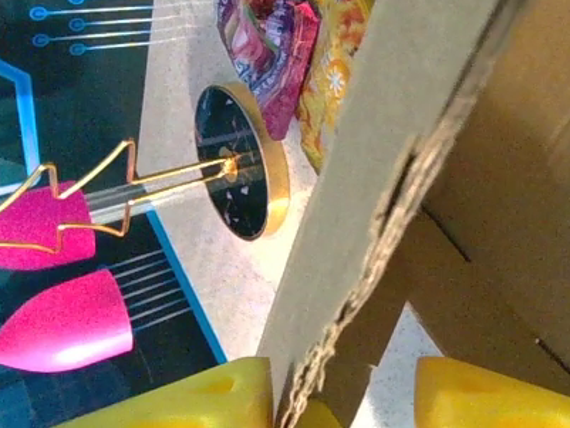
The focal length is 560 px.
Q: How far does the point at 242,279 lie from the point of view of this shot?
A: 0.653 metres
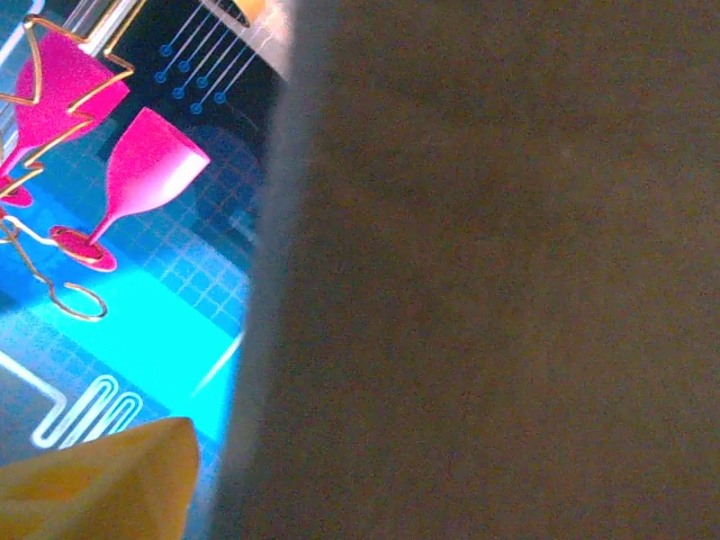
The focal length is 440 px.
Q: How far does the point at 169,246 lie from the point of view of this shot?
A: 0.779 metres
